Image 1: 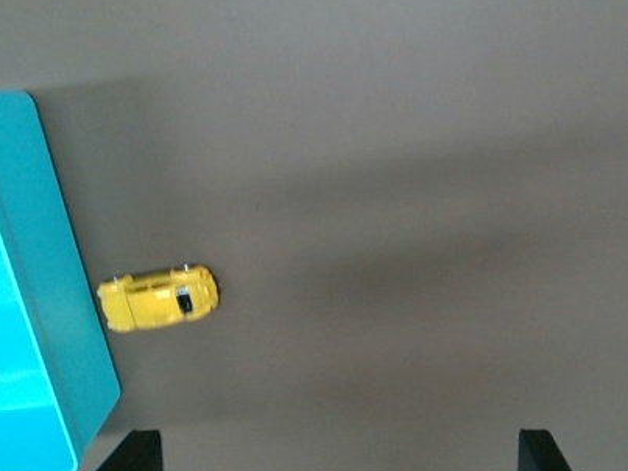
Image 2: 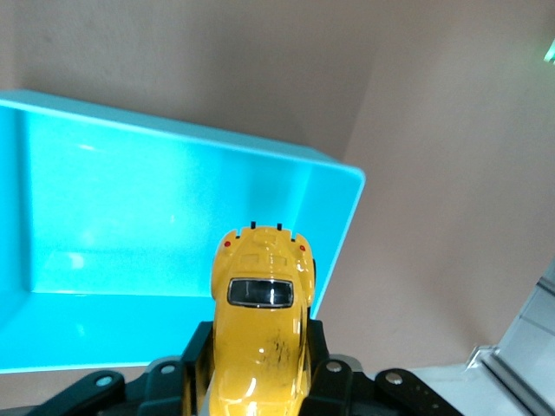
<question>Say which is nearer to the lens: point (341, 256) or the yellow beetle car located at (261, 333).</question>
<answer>yellow beetle car located at (261, 333)</answer>
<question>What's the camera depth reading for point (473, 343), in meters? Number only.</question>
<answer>0.692</answer>
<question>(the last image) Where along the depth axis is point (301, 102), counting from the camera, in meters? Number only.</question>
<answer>0.374</answer>
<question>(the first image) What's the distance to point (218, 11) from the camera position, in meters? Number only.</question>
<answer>0.495</answer>
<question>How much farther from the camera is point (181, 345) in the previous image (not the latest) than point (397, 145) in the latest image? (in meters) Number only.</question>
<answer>0.167</answer>
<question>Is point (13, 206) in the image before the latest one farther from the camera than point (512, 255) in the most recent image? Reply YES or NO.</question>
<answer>NO</answer>
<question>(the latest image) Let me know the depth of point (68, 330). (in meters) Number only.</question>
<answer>0.348</answer>
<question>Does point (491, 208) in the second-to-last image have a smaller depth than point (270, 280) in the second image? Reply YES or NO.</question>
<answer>NO</answer>
